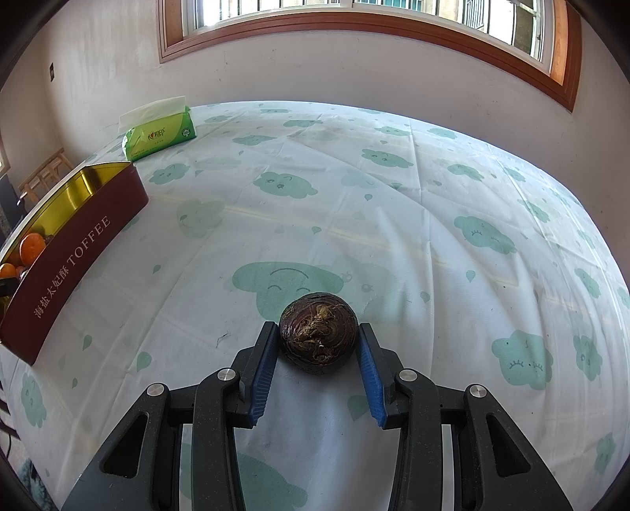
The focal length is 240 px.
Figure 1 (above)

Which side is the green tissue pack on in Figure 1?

Left.

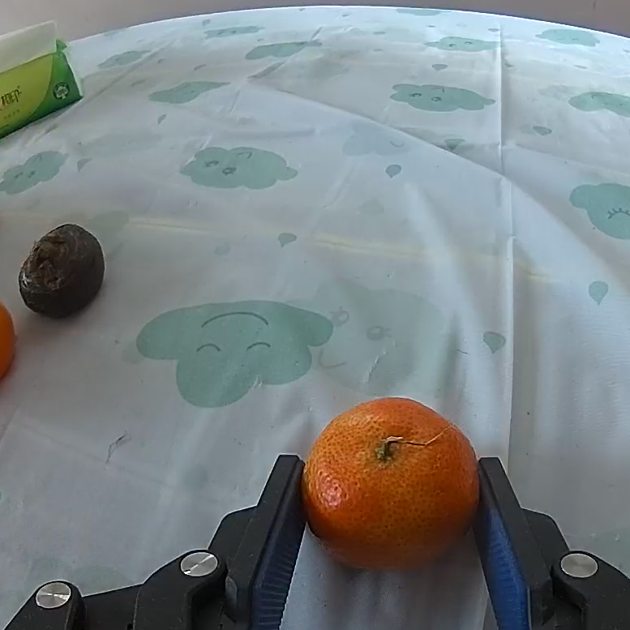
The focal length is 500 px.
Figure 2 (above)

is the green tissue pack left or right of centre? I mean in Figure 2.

Left.

